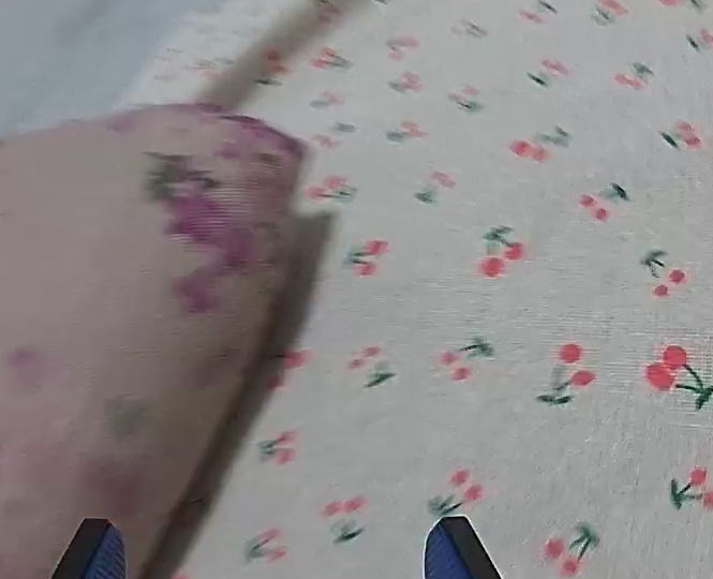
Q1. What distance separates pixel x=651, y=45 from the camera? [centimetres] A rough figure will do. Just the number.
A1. 20

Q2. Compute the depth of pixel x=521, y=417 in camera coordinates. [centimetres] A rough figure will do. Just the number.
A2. 15

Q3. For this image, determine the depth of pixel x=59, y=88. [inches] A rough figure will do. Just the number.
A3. 18

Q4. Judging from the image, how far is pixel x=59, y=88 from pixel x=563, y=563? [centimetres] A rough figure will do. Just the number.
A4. 48

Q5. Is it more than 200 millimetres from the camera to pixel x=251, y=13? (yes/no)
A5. Yes.

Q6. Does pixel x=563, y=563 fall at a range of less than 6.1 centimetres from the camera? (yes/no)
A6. No.

